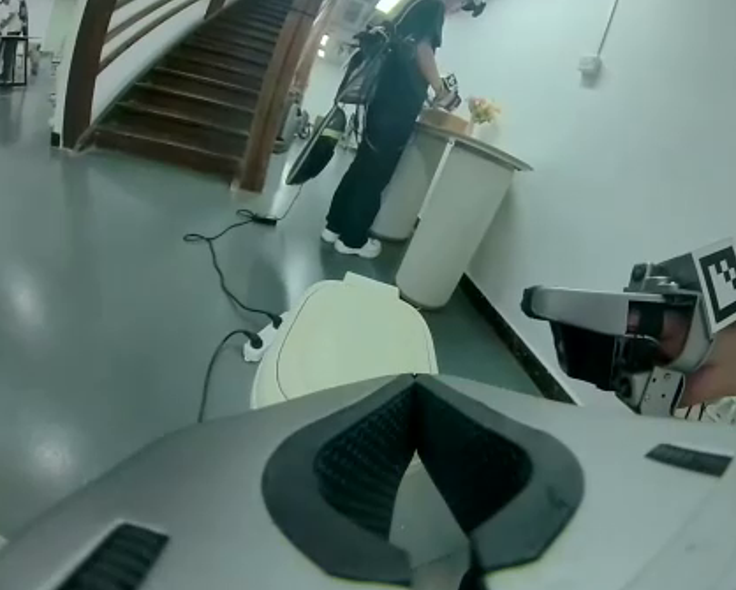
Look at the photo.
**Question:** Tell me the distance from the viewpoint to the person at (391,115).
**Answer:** approx. 3.3 ft

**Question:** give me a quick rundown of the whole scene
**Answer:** Wrist or gripper view of an indoor space with a smooth grey-green floor and a brown staircase at upper left. A person in dark clothes stands at a table against a pale wall, with flowers on the table. A pale cream object and black cables are on the floor side, and another gripper-like device with a black-and-white marker comes in from the right.

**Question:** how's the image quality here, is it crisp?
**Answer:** No, it's a bit soft and hazy, with a greenish tint.

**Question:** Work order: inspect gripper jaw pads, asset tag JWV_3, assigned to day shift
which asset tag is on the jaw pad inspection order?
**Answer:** The asset tag is JWV_3.

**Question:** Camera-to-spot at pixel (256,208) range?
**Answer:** approx. 4.9 ft

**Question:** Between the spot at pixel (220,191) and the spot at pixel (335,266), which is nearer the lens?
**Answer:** the spot at pixel (335,266)

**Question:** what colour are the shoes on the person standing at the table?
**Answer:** White

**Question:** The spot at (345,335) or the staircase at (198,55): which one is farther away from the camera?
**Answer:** the staircase

